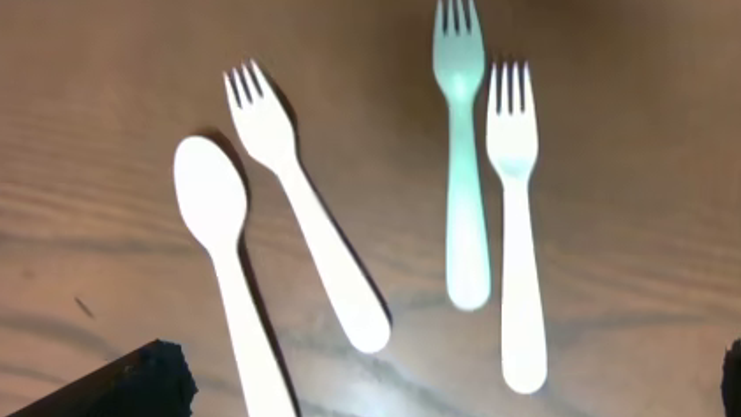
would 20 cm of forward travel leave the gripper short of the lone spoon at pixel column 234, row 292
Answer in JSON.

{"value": false}

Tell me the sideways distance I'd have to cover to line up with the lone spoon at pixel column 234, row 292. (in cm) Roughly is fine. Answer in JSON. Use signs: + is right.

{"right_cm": -11}

